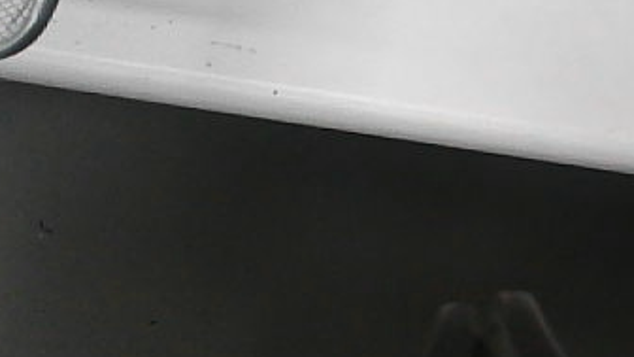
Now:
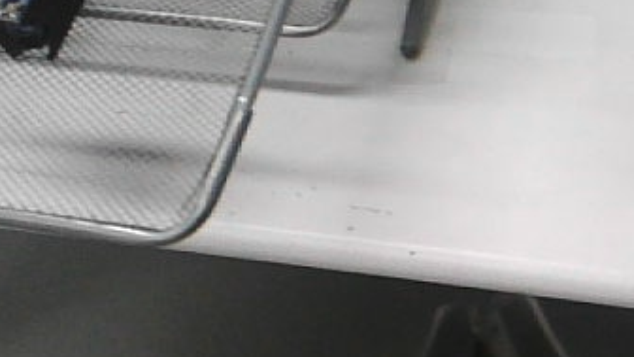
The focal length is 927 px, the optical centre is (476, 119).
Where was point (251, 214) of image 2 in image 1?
[99, 46]
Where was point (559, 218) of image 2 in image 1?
[431, 64]
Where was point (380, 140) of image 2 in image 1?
out of view
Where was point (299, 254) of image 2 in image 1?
[153, 89]
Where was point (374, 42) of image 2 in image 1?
out of view
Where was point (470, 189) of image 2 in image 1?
[340, 31]
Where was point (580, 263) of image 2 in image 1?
[450, 109]
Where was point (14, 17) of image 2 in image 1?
out of view
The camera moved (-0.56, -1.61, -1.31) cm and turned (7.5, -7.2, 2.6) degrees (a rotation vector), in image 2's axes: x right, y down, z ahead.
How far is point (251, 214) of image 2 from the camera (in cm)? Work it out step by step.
In image 1: (99, 46)
Lens distortion: small
Corrected for the turn = (99, 46) rotated by (-7.5, 7.2, -2.6) degrees = (229, 182)
Shift in y = 182 − 214 = -32 px
Pixels from centre = 182 − 119 = 63 px
Depth = (focal length × move down − pixels from centre × move ahead) / shift = (927 × (-1.61) − 63 × (-1.31)) / (-32) = (-1492.47 − (-82.53)) / (-32) = -1409.94 / (-32) = 44.1 cm
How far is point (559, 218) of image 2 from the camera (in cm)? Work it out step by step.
In image 1: (431, 64)
Lens distortion: small
Corrected for the turn = (431, 64) rotated by (-7.5, 7.2, -2.6) degrees = (548, 185)
Shift in y = 185 − 218 = -33 px
Pixels from centre = 185 − 119 = 66 px
Depth = (focal length × move down − pixels from centre × move ahead) / shift = (927 × (-1.61) − 66 × (-1.31)) / (-33) = (-1492.47 − (-86.46)) / (-33) = -1406.01 / (-33) = 42.6 cm
